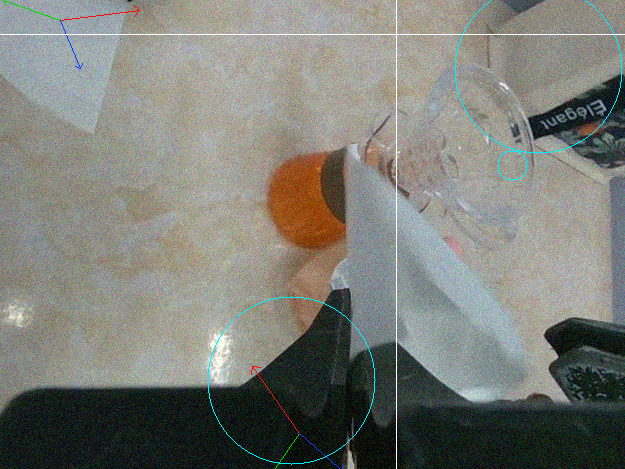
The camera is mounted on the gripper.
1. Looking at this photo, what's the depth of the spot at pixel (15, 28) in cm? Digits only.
35.0
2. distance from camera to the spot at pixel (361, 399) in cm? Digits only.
7.3
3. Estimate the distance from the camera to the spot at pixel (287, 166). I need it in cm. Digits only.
43.8
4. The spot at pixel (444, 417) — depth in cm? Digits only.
3.2
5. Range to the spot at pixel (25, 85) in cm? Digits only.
34.9
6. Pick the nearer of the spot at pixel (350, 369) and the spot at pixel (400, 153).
spot at pixel (350, 369)
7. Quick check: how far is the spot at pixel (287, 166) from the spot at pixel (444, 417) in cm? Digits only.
41.4
